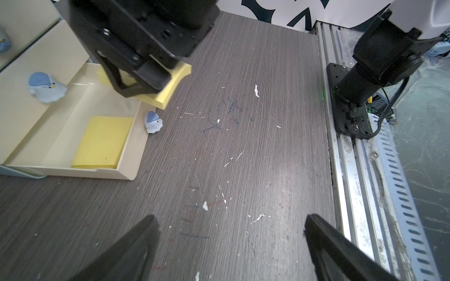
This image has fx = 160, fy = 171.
Question: the bird figurine seen at (152, 121) or the bottom drawer seen at (43, 155) closer to fingers
Answer: the bird figurine

